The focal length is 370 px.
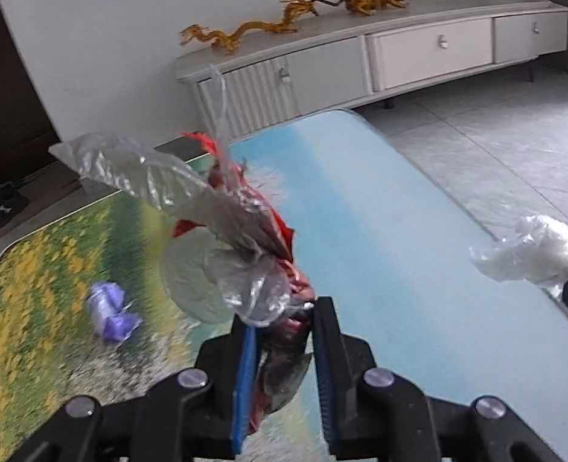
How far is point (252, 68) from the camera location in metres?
1.084

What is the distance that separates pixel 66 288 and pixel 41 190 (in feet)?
5.705

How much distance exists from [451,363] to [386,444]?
0.186 metres

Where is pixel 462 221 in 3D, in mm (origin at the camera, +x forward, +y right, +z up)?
(305, 159, 7)

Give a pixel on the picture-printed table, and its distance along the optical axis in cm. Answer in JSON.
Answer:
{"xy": [382, 238], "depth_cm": 31.6}

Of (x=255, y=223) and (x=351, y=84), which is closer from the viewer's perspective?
(x=255, y=223)

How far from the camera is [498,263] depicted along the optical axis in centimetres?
14.9

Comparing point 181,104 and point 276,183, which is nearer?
point 276,183

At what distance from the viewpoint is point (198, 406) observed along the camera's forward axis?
0.074 metres

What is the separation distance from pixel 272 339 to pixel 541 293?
235 millimetres

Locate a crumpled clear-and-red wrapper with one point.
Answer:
(225, 226)

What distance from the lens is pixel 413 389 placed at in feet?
0.243

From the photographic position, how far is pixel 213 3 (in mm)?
1151

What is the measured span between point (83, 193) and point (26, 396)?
4.846 ft

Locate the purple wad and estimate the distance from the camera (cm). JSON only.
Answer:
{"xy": [113, 314], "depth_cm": 29.7}

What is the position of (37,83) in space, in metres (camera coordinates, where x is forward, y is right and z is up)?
(1.154, -0.987, 0.570)

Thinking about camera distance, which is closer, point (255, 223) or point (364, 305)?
point (255, 223)

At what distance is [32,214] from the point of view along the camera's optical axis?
154.2 centimetres

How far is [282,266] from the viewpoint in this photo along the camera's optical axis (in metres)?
0.113

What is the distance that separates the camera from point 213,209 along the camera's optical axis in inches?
3.99
